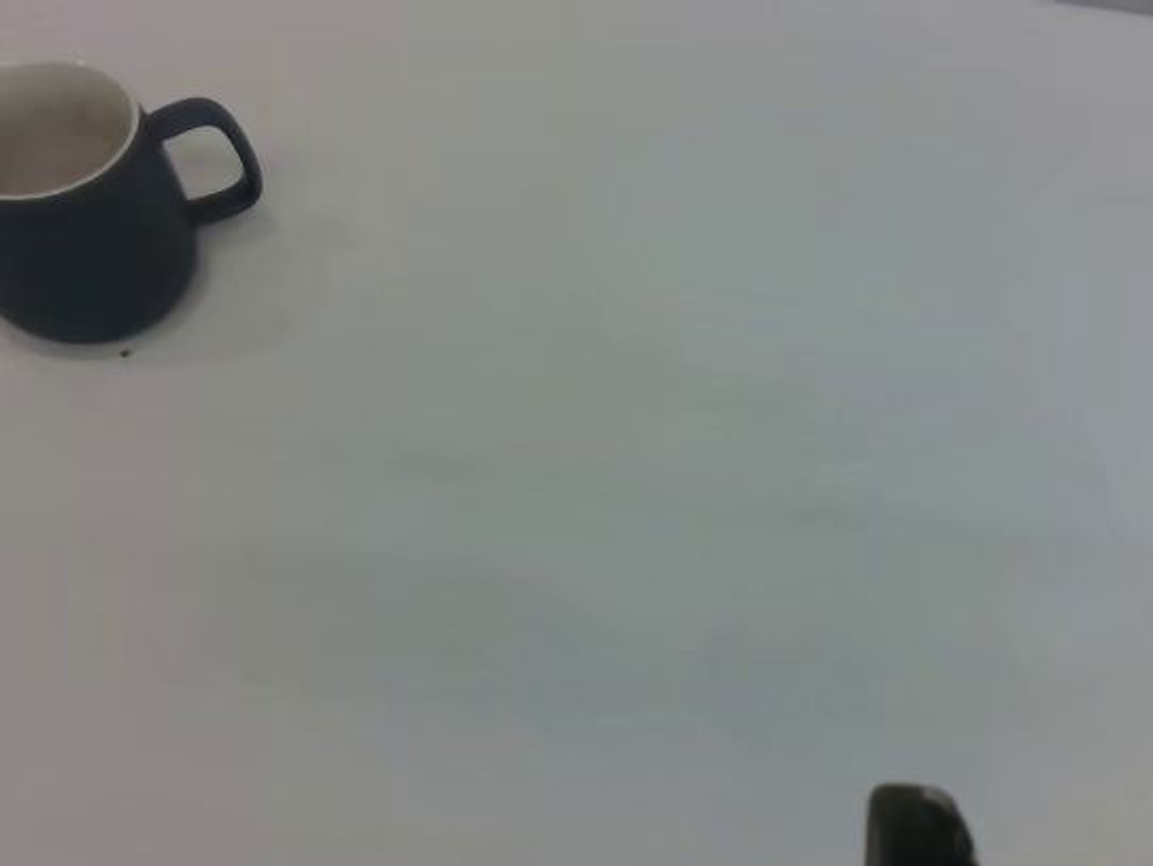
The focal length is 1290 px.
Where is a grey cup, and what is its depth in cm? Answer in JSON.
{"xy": [86, 213], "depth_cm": 49.2}
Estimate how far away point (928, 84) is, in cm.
67.9
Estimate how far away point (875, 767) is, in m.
0.492
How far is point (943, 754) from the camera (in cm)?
49.6
